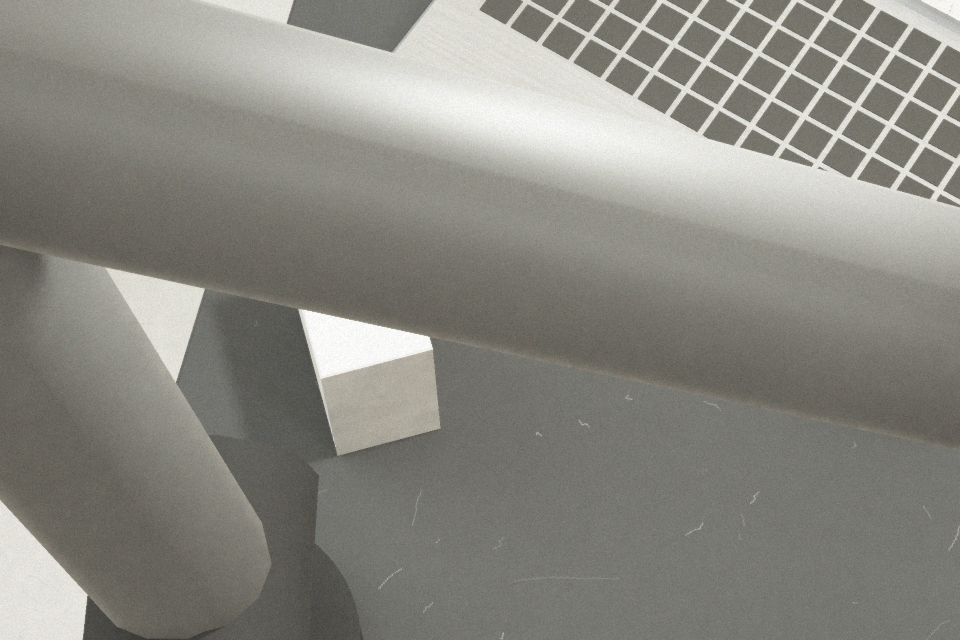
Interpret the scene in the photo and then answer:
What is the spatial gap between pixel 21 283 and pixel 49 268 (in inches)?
0.52

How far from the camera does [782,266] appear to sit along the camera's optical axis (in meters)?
0.575

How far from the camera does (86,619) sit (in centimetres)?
85.4

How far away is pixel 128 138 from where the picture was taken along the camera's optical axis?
0.500m

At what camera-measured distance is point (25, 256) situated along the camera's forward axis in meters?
0.568

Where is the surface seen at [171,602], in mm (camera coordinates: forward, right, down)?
(788, -112, 102)

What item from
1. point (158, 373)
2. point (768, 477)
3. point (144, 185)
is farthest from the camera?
point (768, 477)

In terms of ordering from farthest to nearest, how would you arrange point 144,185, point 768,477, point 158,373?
1. point 768,477
2. point 158,373
3. point 144,185

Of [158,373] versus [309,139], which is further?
[158,373]

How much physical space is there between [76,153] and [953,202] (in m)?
0.646

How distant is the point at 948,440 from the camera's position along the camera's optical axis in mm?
630

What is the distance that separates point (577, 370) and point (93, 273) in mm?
447

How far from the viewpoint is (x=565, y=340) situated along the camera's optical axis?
1.860 ft

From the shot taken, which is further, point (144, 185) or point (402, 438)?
point (402, 438)

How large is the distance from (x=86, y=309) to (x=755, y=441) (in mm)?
476

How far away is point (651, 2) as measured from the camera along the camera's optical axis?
1.107 meters

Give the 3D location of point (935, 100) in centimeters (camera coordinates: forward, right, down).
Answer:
(108.0, 22.6, -10.9)

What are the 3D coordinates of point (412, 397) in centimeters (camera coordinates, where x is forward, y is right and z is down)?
(98.3, -3.1, 3.5)

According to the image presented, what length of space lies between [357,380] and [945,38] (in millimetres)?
365

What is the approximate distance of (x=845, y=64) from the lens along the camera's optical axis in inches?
42.94

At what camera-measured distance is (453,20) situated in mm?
1106

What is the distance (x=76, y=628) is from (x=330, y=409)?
0.900 meters

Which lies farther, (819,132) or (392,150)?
(819,132)
